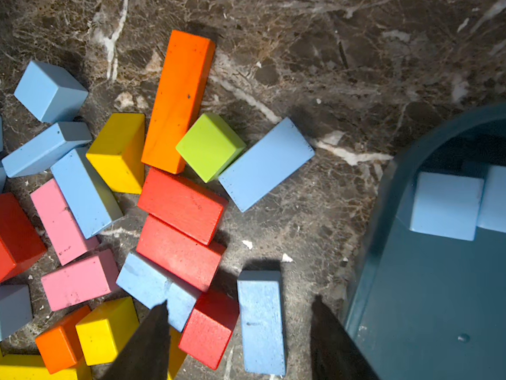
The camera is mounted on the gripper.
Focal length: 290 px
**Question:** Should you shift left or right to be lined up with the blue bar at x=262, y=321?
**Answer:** The blue bar at x=262, y=321? right.

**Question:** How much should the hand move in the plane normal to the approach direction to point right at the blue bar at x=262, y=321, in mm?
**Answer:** Move the gripper 17 mm to the right and 93 mm down.

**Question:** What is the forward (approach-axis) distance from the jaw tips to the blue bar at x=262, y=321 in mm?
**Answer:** About 65 mm, forward only.

